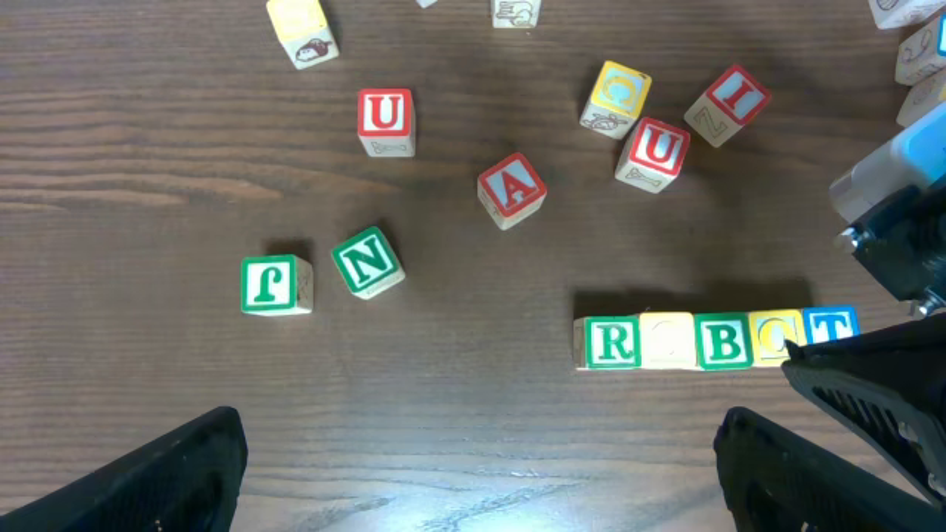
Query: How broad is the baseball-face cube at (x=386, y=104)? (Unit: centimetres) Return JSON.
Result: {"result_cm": 3.2}
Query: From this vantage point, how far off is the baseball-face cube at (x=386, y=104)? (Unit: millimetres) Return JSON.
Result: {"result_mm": 278}
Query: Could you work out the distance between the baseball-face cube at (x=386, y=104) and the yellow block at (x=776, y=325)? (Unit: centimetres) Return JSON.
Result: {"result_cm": 25.1}
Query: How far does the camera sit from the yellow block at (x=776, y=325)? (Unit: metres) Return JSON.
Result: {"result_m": 0.260}
